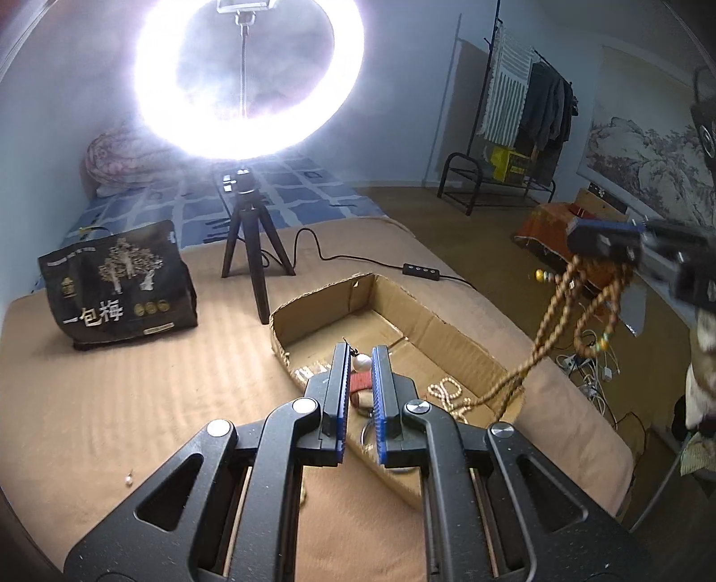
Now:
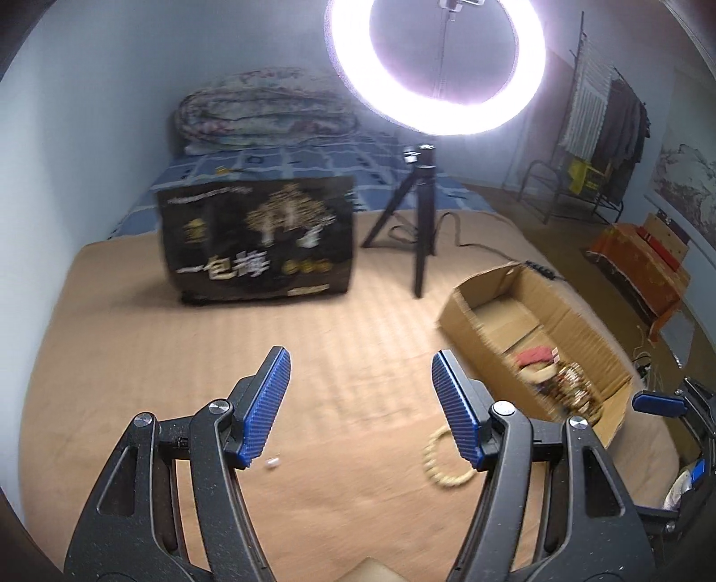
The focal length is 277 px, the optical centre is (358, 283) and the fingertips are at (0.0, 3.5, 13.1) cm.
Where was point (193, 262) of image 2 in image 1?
[73, 313]
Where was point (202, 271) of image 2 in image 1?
[80, 321]
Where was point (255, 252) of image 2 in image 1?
[111, 300]
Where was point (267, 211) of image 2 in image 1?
[111, 263]
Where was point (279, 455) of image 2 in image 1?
[133, 474]
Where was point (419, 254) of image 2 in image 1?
[254, 280]
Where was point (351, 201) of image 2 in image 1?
[175, 242]
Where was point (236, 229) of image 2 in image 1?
[95, 282]
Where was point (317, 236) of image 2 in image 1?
[152, 280]
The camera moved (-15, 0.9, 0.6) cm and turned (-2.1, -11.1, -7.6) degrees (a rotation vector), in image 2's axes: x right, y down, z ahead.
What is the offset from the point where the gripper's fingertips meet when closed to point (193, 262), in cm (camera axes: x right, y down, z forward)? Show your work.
In image 1: (73, 313)
Lens distortion: too large to triangulate
Depth by eye ≈ 28.5 cm
Right of the camera ≈ -19.5 cm
Down from the camera ≈ -2.5 cm
From the fingertips = (right, down, depth) − fingertips = (-19.5, -2.5, 28.5) − (0.0, 3.5, 13.1) = (-19.5, -6.0, 15.4) cm
Would closing now pinch that exact spot? no
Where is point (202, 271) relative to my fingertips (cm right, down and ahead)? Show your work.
In image 1: (80, 321)
Lens distortion: too large to triangulate
Depth by eye ≈ 29.3 cm
Right of the camera ≈ -18.7 cm
Down from the camera ≈ -1.3 cm
From the fingertips = (right, down, depth) − fingertips = (-18.7, -1.3, 29.3) − (0.0, 3.5, 13.1) = (-18.7, -4.8, 16.2) cm
Would closing now pinch that exact spot? no
